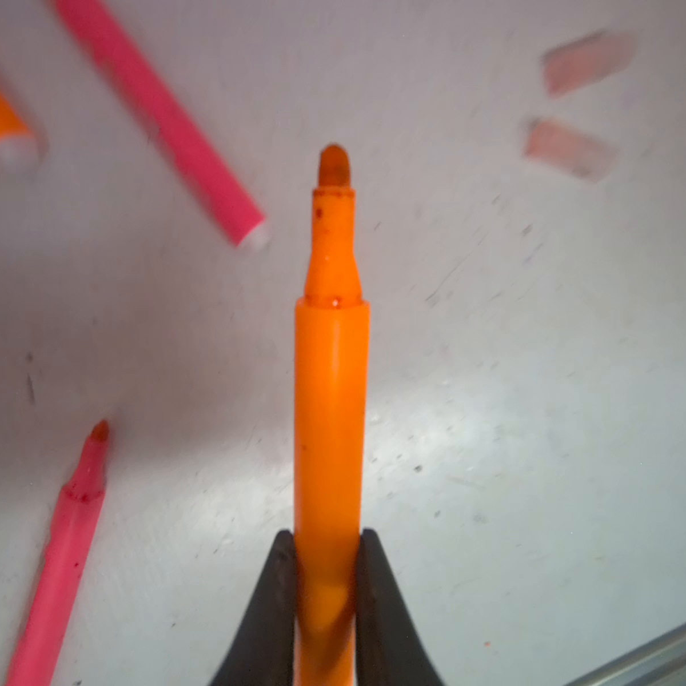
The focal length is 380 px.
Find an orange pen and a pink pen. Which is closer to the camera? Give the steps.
Orange pen: at (331, 308), depth ~ 6.9 cm
Pink pen: at (75, 518), depth ~ 13.7 cm
Compare the depths: 6.9 < 13.7
Closer: orange pen
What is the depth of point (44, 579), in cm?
13.7
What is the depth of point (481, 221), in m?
0.172
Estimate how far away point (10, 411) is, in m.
0.141
